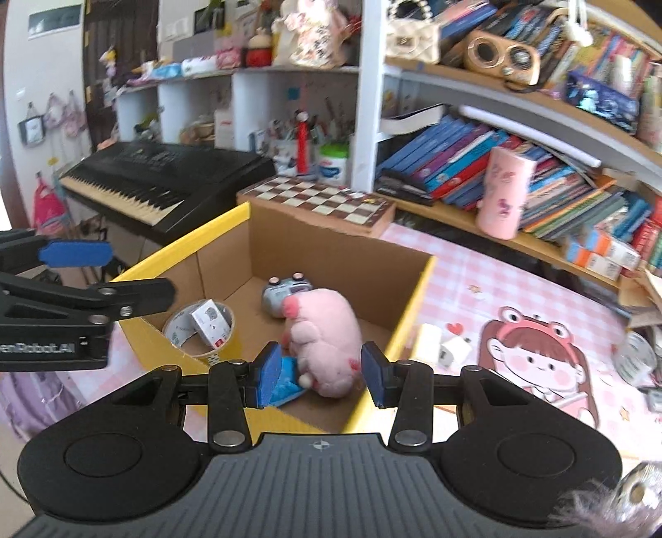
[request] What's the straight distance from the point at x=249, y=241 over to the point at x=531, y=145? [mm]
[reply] 555 millimetres.
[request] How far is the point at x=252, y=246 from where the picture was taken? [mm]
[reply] 410 millimetres.
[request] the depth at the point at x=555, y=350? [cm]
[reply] 33.8 centimetres.
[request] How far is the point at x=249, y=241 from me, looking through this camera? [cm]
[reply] 40.5 centimetres.
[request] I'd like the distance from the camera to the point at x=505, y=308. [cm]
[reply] 41.1 centimetres.
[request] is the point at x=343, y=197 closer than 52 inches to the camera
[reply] Yes.
